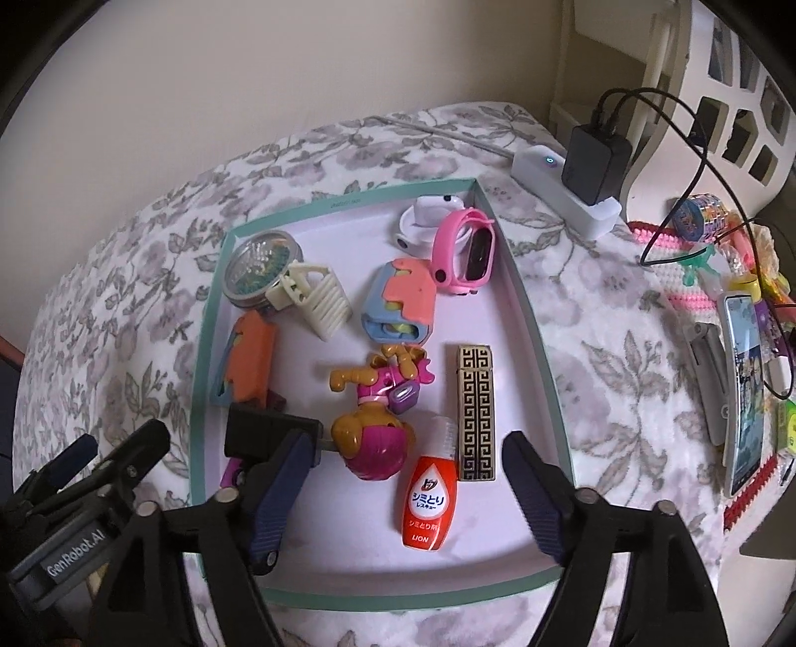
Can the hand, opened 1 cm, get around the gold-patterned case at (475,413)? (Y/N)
N
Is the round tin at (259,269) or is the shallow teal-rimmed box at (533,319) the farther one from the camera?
The round tin, I'd say.
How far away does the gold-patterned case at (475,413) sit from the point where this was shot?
Looks like 16.7 cm.
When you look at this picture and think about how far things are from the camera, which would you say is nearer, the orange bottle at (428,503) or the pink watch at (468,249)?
Pretty sure it's the orange bottle.
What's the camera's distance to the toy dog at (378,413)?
Estimated at 15.6 cm.
